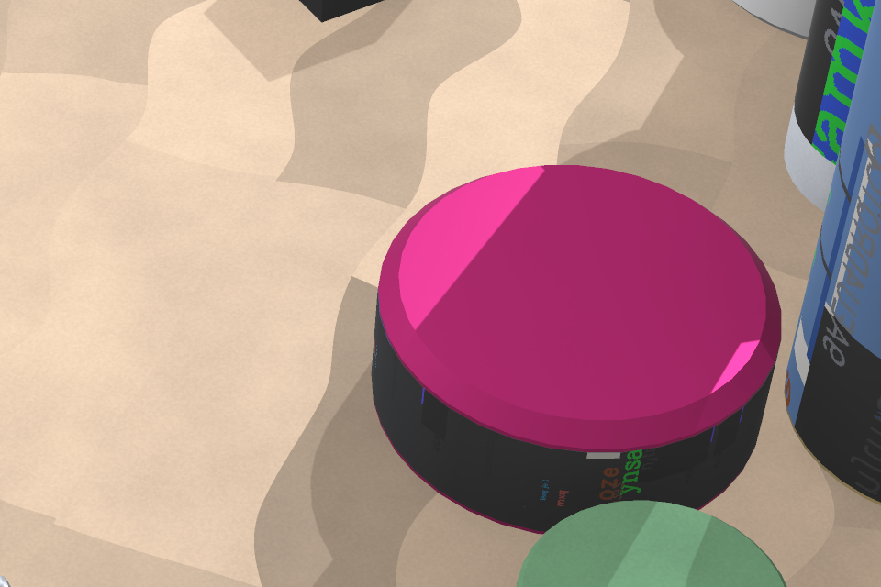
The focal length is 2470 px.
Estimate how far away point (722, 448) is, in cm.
50.5
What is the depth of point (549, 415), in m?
0.49
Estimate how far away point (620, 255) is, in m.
0.52
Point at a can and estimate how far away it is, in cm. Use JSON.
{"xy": [572, 345], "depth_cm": 50.3}
